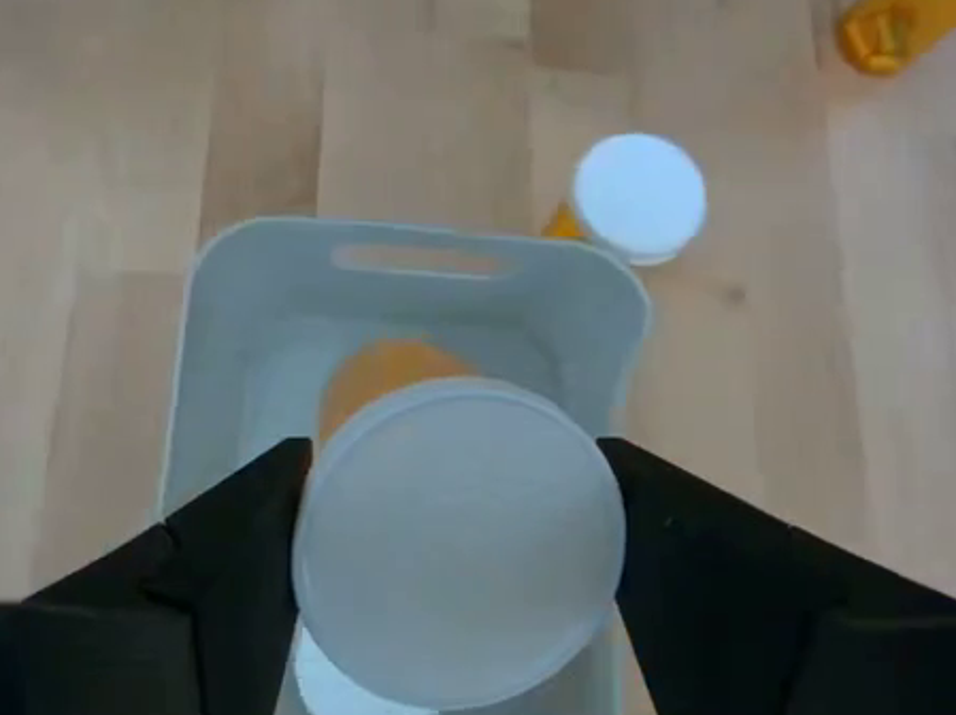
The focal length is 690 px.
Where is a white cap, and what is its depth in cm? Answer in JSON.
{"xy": [639, 205], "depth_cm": 24.0}
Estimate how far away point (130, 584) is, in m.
0.063
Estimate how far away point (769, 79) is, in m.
0.331
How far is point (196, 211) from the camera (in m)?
0.294
